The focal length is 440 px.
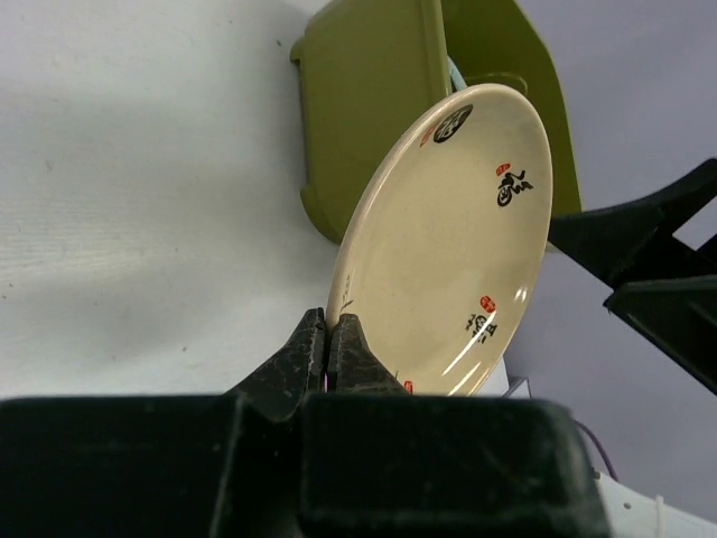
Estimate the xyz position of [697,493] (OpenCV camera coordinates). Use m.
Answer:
(0.526, 0.334, 0.660)

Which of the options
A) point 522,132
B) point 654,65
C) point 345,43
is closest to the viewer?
point 522,132

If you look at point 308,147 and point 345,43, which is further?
point 308,147

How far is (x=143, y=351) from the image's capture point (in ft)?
0.923

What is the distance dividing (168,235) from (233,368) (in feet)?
0.355

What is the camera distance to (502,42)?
544 mm

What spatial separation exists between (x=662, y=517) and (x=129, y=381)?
1.659 ft

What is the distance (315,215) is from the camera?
1.356 feet

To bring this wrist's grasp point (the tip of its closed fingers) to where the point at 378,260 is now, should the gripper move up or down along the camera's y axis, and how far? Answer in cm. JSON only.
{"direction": "up", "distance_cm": 2.2}

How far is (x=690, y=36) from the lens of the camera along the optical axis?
581 mm

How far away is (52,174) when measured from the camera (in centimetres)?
25.4

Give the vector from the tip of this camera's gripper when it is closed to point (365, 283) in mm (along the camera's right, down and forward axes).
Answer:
(11, -13, 16)

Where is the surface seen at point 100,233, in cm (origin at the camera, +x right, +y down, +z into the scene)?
(-15.5, -2.4, 27.0)

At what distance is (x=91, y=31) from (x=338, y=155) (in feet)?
0.637

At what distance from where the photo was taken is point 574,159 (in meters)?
0.588

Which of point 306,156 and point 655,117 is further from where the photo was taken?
point 655,117

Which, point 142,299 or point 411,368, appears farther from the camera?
point 142,299

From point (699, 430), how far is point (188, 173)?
2.547 ft

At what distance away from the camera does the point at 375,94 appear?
1.127 feet

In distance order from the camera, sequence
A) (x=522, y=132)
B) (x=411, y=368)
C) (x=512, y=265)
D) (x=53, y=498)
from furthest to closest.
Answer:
(x=512, y=265) > (x=411, y=368) > (x=522, y=132) > (x=53, y=498)

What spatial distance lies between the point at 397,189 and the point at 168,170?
0.704 ft

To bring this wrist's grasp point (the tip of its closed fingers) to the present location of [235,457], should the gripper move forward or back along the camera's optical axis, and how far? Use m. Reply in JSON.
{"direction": "back", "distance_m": 0.108}

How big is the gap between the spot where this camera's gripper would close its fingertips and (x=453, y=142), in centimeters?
8.6

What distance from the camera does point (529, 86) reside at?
609 mm

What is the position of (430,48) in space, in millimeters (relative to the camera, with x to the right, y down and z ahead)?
(56, -155, 301)

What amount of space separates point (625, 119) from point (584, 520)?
0.760 m

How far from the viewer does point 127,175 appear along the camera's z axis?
0.948ft
